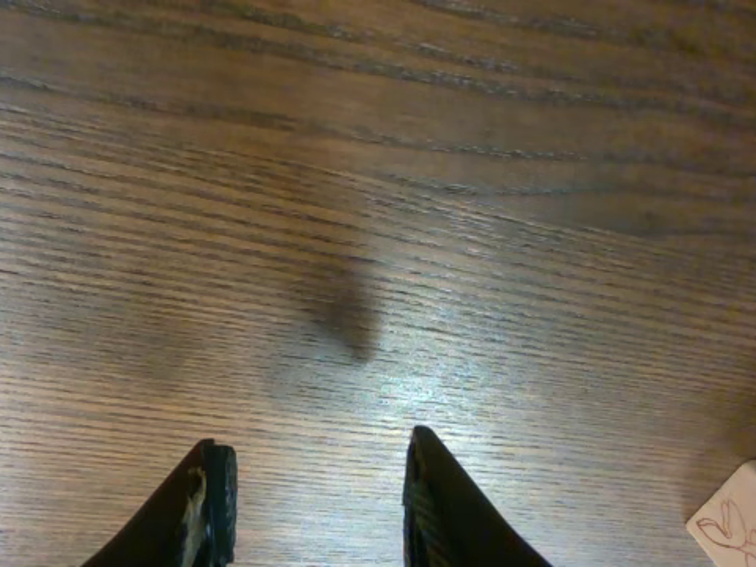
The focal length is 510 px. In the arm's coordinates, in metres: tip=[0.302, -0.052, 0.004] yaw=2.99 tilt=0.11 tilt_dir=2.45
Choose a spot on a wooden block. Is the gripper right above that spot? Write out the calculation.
Wooden block: pixel (747, 526)
Going straight down, the gripper lands at: (291, 404)
Offset right in the image ≈ 0.120 m
Offset up in the image ≈ -0.044 m
Image right, in the arm's axes = (cos(yaw), sin(yaw)) = (cos(2.99), sin(2.99)) = (-0.989, 0.151)
Image up, in the arm's axes = (-sin(yaw), cos(yaw)) = (-0.151, -0.989)
Move = offset right × image right + offset up × image up = 0.120 × (-0.989, 0.151) + (-0.044) × (-0.151, -0.989) = (-0.112, 0.062) m
Goal = tip + move = (0.302, -0.052) + (-0.112, 0.062) = (0.190, 0.010) m
Distance to move = √((-0.112)² + 0.062²) = 0.128 m
Lined up (within 0.02 m)? 0.128 ≥ 0.02, so no
